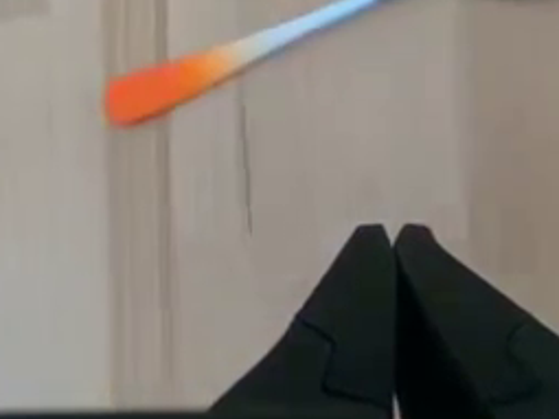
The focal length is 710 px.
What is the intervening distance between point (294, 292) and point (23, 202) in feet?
0.349

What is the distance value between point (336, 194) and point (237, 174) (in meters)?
0.033

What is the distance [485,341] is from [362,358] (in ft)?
0.041

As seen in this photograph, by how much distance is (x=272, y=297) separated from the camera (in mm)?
226

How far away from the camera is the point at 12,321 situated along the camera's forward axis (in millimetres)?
264

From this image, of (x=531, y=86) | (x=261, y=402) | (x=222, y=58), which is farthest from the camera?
(x=222, y=58)

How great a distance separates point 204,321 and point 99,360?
0.044 metres

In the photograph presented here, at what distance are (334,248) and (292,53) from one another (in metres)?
0.061

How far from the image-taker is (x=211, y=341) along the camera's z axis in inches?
9.27

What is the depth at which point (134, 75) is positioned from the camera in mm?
238

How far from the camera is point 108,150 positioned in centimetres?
24.4

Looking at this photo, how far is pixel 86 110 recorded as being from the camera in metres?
0.246

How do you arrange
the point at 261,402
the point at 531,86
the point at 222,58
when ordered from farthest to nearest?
the point at 222,58 → the point at 531,86 → the point at 261,402

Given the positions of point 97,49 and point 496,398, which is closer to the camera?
point 496,398

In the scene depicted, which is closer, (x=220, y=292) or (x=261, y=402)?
(x=261, y=402)

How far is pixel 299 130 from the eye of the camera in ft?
0.717

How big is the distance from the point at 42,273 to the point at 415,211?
135 mm

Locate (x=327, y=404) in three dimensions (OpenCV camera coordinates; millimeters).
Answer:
(4, 15, 58)

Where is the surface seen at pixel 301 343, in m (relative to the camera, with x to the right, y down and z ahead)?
(0.002, 0.013, 0.069)

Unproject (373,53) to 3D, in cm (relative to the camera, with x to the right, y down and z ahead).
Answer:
(2.8, -4.7, 20.8)

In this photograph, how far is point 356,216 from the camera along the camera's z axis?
214 mm

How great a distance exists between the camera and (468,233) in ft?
0.665

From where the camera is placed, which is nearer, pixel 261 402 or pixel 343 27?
pixel 261 402
